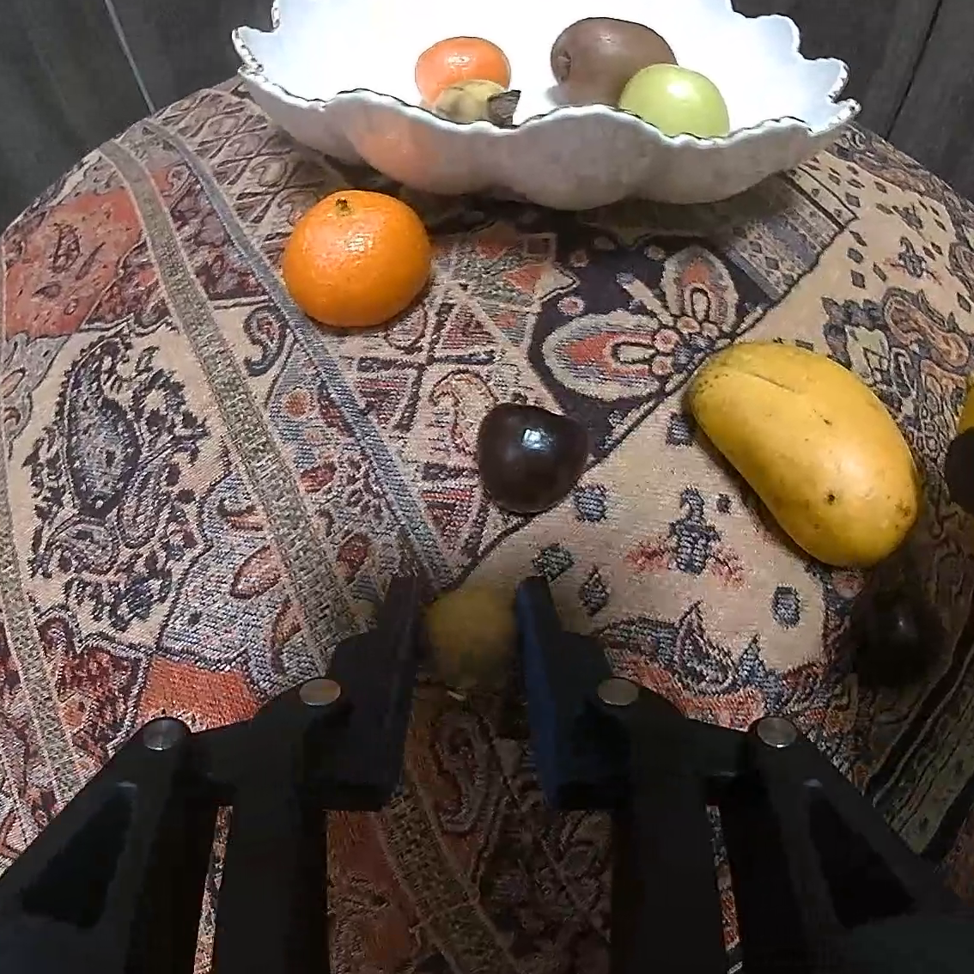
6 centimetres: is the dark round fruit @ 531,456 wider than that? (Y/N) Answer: N
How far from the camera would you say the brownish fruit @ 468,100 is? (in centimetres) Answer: About 13.2 centimetres
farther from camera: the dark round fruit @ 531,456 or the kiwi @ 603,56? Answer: The kiwi
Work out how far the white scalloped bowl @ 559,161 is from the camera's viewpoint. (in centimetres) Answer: About 13.1 centimetres
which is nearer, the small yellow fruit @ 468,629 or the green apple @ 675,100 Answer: The small yellow fruit
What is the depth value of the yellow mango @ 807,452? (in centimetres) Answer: About 10.9 centimetres
